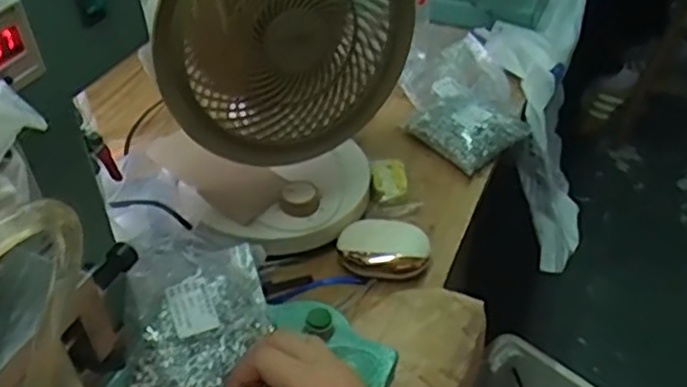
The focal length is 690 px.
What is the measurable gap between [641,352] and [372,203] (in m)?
1.08

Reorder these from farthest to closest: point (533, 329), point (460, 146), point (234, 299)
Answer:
point (533, 329) > point (460, 146) > point (234, 299)

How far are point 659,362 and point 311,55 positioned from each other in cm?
126.8

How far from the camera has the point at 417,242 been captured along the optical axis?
678mm

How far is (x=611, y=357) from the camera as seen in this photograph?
150.8 cm

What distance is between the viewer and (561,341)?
155.2 cm

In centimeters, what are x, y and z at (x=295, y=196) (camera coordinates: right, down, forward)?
(-4.6, 0.3, 66.8)

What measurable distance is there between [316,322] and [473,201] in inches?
11.19

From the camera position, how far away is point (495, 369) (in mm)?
1149

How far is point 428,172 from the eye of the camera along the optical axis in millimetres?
784

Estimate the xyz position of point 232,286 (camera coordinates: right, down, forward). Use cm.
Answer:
(-8.8, 7.3, 54.6)

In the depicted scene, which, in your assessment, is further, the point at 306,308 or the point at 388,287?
the point at 388,287

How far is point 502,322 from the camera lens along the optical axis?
1603mm

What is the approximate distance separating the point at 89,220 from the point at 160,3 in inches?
6.53

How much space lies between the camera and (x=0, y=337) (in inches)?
9.97

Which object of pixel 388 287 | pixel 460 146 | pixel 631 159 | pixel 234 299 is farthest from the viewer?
pixel 631 159

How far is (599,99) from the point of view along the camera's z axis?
6.994 ft

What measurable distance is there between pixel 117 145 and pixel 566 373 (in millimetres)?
770

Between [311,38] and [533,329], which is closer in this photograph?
[311,38]

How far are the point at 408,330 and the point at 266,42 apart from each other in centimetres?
27.1

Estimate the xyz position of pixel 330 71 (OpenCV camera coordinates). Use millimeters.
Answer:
(-12, -107, 604)

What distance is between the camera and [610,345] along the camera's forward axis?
1534 mm
